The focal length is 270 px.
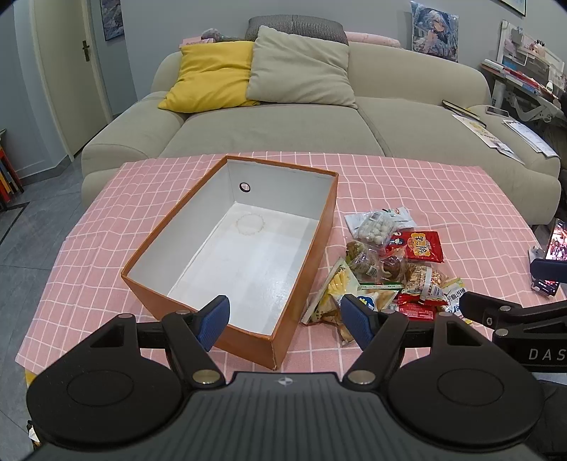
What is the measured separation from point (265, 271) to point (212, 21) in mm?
1409

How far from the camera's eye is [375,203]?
0.544 meters

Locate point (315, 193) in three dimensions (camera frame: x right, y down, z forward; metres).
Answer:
(0.055, -0.077, 0.461)

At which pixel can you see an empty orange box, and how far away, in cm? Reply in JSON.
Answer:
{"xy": [305, 270], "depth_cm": 30.8}

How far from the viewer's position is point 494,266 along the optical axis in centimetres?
40.9

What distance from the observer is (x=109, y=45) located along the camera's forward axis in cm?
165.8

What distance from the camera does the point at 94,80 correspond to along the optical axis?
6.118 feet

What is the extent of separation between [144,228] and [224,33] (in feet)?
4.068

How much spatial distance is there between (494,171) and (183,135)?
1133mm

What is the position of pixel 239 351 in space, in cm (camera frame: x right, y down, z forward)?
(-5.7, 14.1, 30.3)

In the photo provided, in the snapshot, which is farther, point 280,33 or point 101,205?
point 280,33

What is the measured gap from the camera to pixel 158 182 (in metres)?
0.622

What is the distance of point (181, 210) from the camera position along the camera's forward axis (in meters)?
0.385

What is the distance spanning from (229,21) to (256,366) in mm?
1536

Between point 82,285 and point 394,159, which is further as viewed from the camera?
point 394,159

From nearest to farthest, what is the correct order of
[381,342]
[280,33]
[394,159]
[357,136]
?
[381,342] → [394,159] → [357,136] → [280,33]

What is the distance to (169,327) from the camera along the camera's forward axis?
0.084 metres

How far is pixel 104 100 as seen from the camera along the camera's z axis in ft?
6.831
